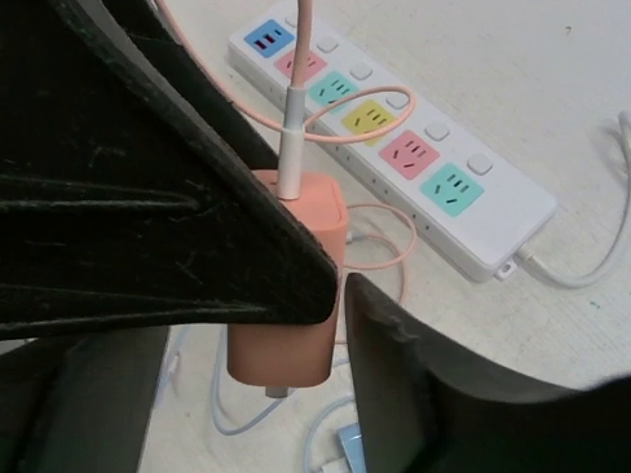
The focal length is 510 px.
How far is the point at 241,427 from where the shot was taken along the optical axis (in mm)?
343

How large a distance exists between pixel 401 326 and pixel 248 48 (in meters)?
0.39

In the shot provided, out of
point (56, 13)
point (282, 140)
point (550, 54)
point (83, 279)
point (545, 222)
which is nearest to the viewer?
point (56, 13)

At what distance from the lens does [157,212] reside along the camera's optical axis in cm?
9.1

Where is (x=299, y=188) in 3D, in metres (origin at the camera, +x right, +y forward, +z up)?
(-0.004, 0.118, 0.011)

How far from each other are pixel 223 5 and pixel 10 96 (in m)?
0.48

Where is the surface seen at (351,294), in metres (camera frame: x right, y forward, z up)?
(0.010, 0.144, -0.016)

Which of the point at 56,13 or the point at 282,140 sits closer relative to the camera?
the point at 56,13

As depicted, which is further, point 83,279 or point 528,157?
point 528,157

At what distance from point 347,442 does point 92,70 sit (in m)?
0.29

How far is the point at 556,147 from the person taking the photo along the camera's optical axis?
423 mm

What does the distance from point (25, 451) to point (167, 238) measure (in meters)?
0.04

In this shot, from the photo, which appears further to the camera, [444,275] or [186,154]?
[444,275]

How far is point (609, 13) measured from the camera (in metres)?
0.48

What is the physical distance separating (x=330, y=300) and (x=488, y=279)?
295 mm

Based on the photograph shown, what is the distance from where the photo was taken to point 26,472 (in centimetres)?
6.4

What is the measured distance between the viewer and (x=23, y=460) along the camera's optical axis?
0.06 meters

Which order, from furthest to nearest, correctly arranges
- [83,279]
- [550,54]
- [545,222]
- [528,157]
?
[550,54] > [528,157] > [545,222] > [83,279]

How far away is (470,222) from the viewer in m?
0.36

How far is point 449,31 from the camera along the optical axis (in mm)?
479

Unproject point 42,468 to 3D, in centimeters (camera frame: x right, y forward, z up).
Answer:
(-3.9, 6.9, -3.3)

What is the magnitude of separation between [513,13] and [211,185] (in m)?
0.49

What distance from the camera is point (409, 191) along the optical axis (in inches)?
14.87
